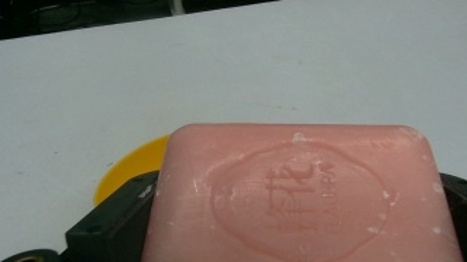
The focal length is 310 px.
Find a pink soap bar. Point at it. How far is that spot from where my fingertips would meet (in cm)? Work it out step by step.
Where the fingertips would meet: pixel (290, 189), depth ≈ 11.4 cm
Pink soap bar: pixel (302, 231), depth ≈ 7.0 cm
Forward = object depth − fingertip depth = 7.0 − 11.4 = -4.4 cm
Right of the fingertips ≈ -0.1 cm
Down from the fingertips ≈ 0.7 cm
Distance = √(forward² + right² + down²) = √((-4.4)² + (-0.1)² + 0.7²) = 4.5 cm
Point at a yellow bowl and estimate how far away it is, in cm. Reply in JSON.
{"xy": [141, 161], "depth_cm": 17.7}
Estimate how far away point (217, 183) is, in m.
0.08
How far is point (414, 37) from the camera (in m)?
0.36
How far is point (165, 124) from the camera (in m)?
0.26
